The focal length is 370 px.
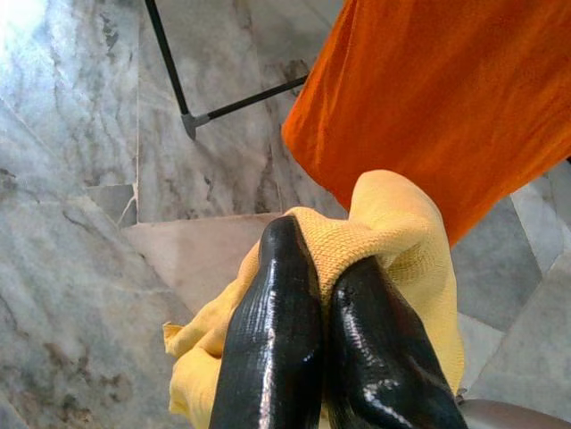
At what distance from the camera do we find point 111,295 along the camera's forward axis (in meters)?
0.689

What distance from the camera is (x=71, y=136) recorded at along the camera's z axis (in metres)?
0.801

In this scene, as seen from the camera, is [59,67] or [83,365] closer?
[83,365]

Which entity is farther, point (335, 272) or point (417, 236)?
point (417, 236)

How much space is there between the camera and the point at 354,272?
66mm

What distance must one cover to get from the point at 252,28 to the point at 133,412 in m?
0.959

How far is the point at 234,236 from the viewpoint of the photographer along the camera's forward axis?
30.53 inches

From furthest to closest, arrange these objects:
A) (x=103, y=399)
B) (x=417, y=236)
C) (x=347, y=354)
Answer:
(x=103, y=399) > (x=417, y=236) > (x=347, y=354)

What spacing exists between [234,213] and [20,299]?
42.4cm

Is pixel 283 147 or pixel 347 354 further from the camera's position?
pixel 283 147

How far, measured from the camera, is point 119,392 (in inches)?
24.88

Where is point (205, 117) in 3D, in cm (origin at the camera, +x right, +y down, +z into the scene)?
(-18.8, -22.0, 82.4)

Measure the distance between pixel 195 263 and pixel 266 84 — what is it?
1.640 feet

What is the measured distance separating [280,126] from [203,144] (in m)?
0.194

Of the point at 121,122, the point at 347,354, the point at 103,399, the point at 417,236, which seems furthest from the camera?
the point at 121,122

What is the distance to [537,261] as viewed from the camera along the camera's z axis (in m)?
0.898

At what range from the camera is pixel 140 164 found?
802 mm

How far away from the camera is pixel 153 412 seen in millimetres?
629

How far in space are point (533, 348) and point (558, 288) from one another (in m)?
0.174

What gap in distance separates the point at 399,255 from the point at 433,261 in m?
0.018

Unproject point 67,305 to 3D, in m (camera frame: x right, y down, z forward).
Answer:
(-0.410, 0.168, 0.669)

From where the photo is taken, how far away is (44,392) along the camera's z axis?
613 millimetres

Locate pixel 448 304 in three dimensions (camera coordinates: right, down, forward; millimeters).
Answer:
(51, 29, 116)
